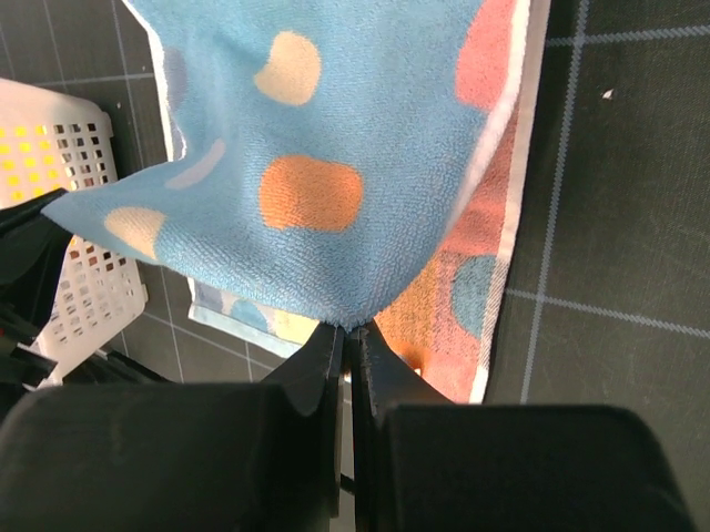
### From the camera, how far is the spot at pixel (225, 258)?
The spot at pixel (225, 258) sits about 15.4 cm away.

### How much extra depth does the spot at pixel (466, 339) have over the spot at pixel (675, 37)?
The spot at pixel (466, 339) is 8.4 cm farther back.

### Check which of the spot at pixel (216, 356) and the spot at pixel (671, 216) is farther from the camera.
The spot at pixel (216, 356) sits farther back.

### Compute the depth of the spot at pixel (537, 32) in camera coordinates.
Looks like 16.6 cm.

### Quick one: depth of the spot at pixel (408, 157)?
The depth is 16.8 cm.

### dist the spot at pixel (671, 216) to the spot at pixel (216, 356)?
Close to 34.1 cm.

